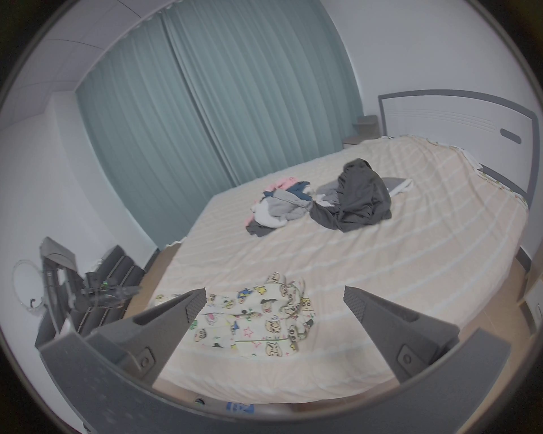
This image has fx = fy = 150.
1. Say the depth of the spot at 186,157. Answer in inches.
Roughly 56.1 in from the viewpoint.
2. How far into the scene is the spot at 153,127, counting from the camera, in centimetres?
About 117.5 cm.
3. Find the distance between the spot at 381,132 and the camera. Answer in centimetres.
Somewhere near 123.2 cm.
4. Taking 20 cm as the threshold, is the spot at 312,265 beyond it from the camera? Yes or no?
Yes
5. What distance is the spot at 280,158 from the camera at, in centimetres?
156.2 cm.
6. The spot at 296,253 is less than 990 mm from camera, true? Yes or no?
Yes
